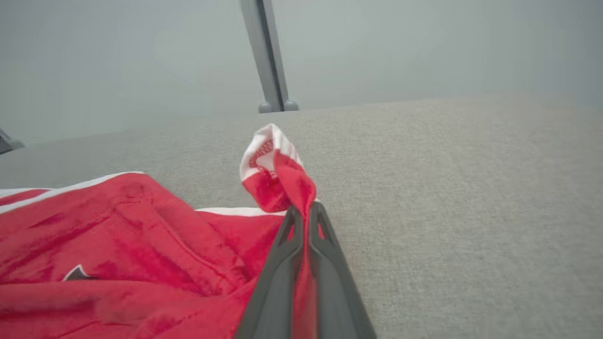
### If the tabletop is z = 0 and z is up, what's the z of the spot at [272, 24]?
Its height is 4.3 cm.

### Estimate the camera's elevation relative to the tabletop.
The camera is at 14.5 cm.

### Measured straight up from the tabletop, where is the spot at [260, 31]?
It's 3.1 cm up.

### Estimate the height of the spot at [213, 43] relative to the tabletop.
Its height is 1.9 cm.

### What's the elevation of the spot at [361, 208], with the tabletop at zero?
It's 0.0 cm up.

